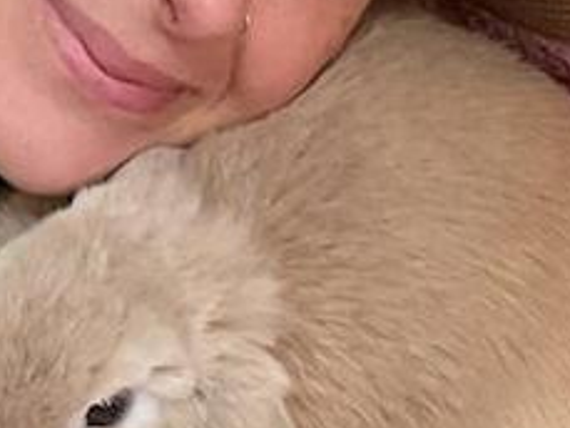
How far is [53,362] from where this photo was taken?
0.95 meters

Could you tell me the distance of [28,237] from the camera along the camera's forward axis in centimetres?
101

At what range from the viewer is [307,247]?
3.32ft

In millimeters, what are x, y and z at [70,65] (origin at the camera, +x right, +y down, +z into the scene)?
(-99, -69, 1055)

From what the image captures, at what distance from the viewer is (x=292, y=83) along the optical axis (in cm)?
108

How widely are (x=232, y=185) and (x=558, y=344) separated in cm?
17

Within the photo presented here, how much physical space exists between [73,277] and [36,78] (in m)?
0.13

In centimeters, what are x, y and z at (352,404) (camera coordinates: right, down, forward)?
(3, 8, 100)

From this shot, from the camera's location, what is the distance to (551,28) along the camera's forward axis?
124cm

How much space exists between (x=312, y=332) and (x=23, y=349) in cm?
13

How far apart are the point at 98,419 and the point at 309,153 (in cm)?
17

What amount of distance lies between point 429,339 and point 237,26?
165mm

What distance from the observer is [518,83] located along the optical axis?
114 centimetres

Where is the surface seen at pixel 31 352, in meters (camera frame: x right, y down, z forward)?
(-0.11, 0.06, 0.96)

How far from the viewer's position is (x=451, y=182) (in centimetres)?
106

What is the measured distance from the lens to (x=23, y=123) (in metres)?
1.06

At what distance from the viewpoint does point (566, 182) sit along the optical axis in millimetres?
1099

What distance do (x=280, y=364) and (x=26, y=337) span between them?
0.11m
